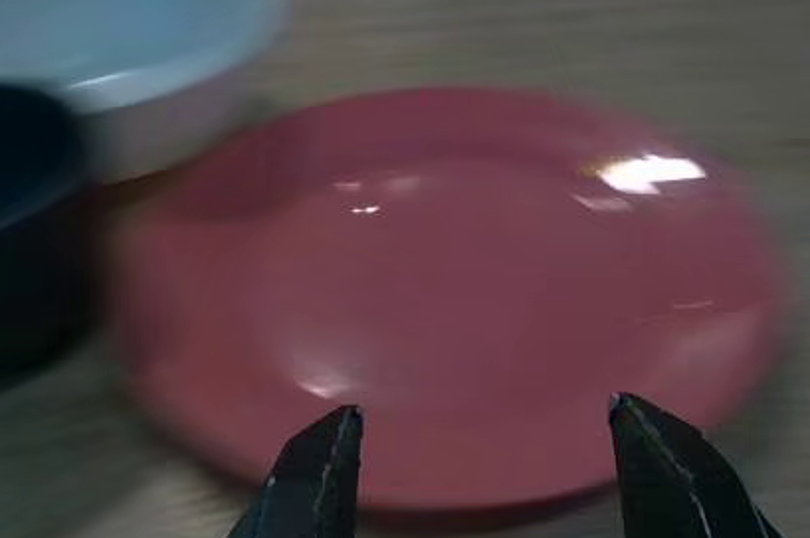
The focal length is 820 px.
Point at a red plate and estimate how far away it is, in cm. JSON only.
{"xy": [470, 264], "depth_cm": 27.8}
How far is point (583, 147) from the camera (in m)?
0.32
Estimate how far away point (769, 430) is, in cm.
22.3
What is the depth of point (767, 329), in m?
0.24
